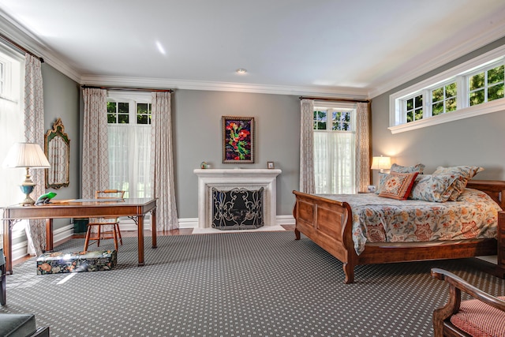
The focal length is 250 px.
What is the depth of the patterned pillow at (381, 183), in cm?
391.5
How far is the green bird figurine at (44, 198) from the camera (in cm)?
283.8
